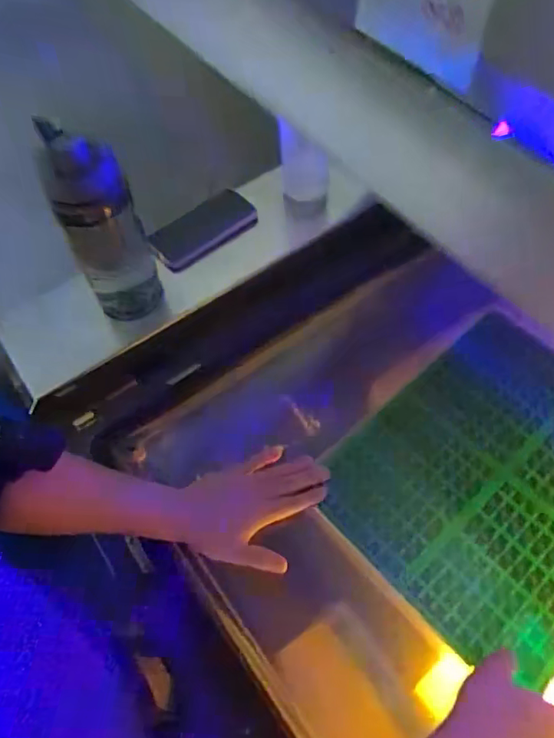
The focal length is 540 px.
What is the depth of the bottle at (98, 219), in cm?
63.9
